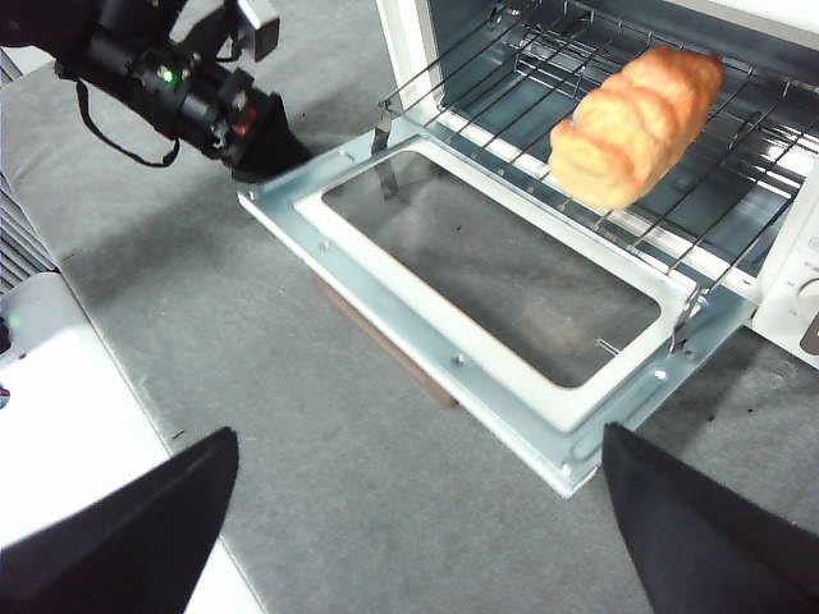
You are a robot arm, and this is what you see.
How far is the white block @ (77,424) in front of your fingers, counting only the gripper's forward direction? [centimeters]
24.3 centimeters
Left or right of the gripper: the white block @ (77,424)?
Left
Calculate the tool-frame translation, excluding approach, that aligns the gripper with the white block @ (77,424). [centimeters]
Left by 23.9 centimeters; down by 15.1 centimeters
